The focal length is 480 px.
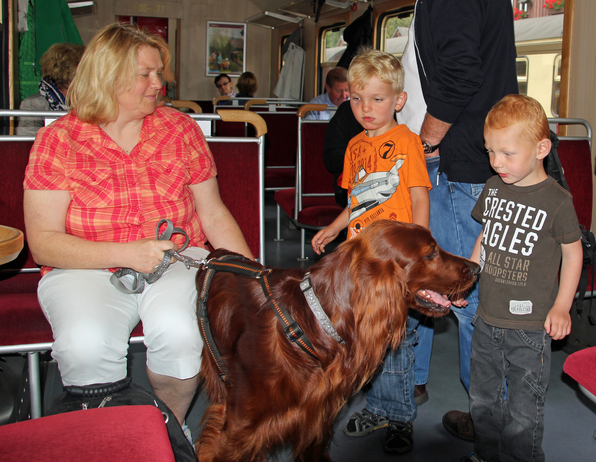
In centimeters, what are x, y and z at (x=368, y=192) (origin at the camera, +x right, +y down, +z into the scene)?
(26, -14, 179)

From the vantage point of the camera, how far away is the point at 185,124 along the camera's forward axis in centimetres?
194

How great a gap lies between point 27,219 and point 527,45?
5.91 m

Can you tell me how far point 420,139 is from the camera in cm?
179

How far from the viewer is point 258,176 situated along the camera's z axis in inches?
96.8

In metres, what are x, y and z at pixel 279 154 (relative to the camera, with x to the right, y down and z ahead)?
(-0.24, -0.96, 5.95)

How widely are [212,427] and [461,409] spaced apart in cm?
125

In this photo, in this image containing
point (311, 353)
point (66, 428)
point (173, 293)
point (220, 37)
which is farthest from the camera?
point (220, 37)

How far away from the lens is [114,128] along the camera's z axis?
1.78 m

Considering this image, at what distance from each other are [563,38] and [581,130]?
83 centimetres

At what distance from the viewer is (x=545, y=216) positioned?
56.1 inches

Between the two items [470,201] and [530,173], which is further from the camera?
[470,201]

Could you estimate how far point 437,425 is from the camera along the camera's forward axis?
81.1 inches

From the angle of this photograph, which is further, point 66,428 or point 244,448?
point 244,448

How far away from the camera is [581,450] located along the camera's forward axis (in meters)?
1.88

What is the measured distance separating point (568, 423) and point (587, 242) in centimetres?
102

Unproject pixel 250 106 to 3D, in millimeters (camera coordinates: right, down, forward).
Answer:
(-653, -1726, 6613)

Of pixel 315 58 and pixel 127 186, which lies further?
pixel 315 58

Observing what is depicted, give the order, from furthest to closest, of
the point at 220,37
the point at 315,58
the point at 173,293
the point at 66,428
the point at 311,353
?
the point at 220,37 > the point at 315,58 > the point at 173,293 > the point at 311,353 > the point at 66,428

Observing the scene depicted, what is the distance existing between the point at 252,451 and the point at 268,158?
4.79m

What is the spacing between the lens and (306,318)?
132cm

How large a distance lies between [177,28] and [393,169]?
13.4 m

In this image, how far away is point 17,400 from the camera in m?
2.03
